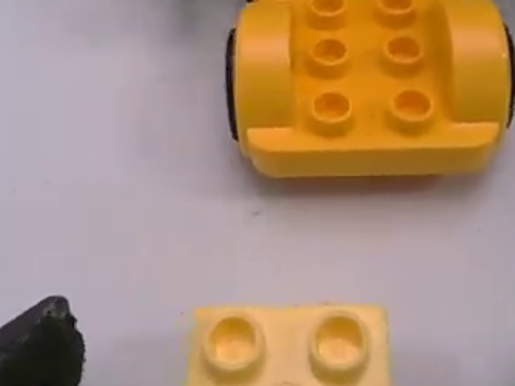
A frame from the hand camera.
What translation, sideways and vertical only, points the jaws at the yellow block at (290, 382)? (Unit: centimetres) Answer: left by 0.2 / down by 0.4
